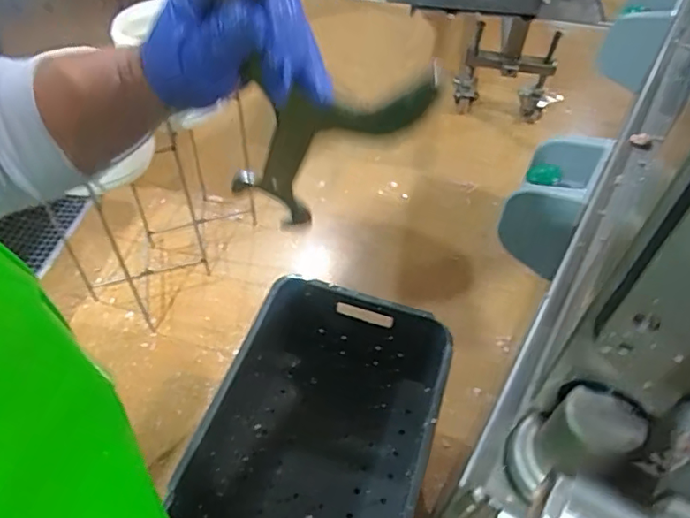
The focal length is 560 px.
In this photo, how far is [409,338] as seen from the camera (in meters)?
1.106

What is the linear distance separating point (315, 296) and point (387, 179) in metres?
0.971

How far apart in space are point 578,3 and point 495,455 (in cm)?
165.7

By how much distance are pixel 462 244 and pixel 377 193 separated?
35.2 centimetres

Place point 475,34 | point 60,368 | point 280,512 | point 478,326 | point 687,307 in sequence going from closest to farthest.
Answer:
point 60,368
point 687,307
point 280,512
point 478,326
point 475,34

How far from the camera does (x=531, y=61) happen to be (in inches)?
81.61

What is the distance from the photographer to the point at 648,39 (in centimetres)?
115.5

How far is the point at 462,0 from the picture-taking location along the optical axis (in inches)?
58.00

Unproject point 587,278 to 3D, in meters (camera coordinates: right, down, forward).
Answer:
(0.254, 0.020, 0.597)

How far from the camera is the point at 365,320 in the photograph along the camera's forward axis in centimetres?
111.5

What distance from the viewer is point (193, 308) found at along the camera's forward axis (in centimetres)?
162.1

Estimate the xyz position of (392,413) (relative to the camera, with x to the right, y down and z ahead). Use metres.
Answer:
(0.099, 0.322, 1.179)

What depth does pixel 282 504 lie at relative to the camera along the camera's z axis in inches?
41.68

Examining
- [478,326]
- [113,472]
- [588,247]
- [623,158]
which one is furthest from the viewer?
[478,326]

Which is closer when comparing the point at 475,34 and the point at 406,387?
the point at 406,387

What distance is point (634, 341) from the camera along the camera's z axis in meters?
0.363

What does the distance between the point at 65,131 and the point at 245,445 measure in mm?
870

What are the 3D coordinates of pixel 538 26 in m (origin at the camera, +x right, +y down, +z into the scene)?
(0.707, -0.852, 2.082)

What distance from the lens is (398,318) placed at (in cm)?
107.7

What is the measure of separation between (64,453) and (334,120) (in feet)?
0.762

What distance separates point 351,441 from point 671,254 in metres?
0.936

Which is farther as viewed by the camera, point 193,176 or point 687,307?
point 193,176

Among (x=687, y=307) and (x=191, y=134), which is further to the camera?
(x=191, y=134)
